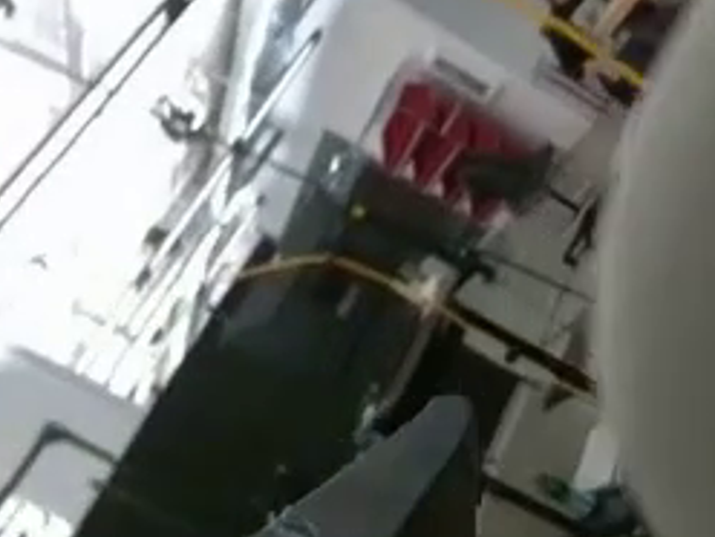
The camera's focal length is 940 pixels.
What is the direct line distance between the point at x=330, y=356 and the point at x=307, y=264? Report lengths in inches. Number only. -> 12.0
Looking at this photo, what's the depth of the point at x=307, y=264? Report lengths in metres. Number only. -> 3.071
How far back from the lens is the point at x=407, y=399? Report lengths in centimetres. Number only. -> 303.4
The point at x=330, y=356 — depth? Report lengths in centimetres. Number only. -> 308.2
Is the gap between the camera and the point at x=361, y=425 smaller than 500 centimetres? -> Yes
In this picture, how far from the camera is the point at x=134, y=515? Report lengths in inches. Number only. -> 117.1
